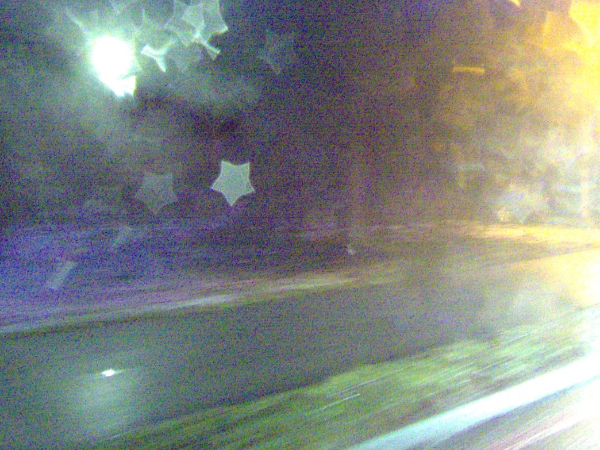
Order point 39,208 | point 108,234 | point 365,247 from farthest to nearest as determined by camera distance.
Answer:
point 39,208 > point 108,234 > point 365,247

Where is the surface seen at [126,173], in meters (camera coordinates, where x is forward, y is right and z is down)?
(16.84, -5.26, -1.49)

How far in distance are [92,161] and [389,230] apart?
9.09 meters

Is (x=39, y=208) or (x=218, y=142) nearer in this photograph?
(x=39, y=208)

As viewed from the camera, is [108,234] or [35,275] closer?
[35,275]

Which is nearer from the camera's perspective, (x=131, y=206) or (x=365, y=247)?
(x=365, y=247)

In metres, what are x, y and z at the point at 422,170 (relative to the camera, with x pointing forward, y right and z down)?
(21.08, 4.43, -1.91)

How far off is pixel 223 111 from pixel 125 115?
3431 mm

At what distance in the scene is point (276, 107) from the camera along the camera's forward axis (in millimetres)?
21504

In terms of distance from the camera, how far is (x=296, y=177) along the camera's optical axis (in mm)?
18575

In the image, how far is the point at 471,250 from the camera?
1147 centimetres

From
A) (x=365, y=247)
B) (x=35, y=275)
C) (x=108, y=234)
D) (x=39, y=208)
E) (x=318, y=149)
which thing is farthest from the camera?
(x=318, y=149)

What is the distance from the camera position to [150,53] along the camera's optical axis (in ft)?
139

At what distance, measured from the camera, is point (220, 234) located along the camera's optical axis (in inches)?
591

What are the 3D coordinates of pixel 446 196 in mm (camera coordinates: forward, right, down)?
(19654, 4889, -944)

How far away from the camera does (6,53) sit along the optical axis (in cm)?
6410

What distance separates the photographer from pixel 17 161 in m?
16.7

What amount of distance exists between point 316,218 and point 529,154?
13.2 metres

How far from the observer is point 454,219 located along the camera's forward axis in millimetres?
17988

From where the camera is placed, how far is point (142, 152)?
17801 millimetres

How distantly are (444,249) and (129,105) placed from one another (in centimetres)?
1279

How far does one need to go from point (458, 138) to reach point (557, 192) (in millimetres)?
4532

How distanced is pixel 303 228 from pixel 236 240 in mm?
2433
